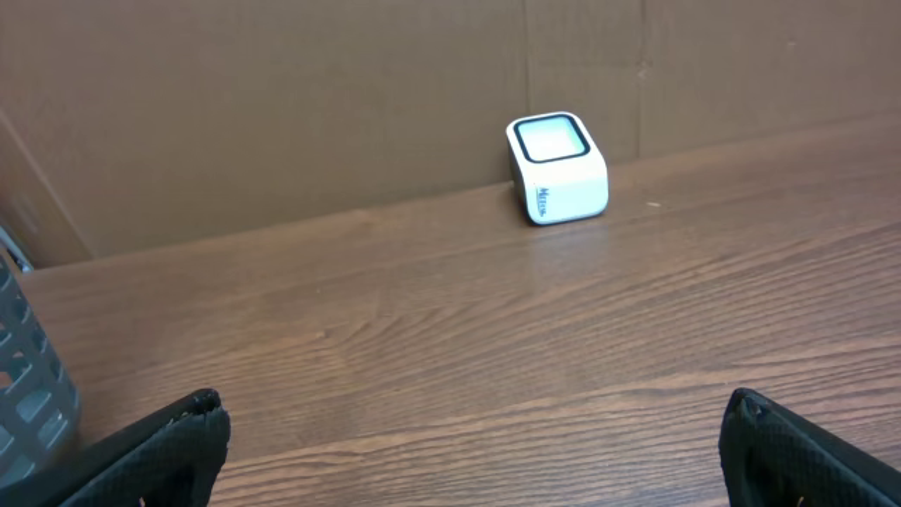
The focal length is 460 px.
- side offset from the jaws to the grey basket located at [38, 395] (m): 0.240 to the left
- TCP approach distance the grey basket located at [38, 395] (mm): 129
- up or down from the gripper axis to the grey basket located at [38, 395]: down
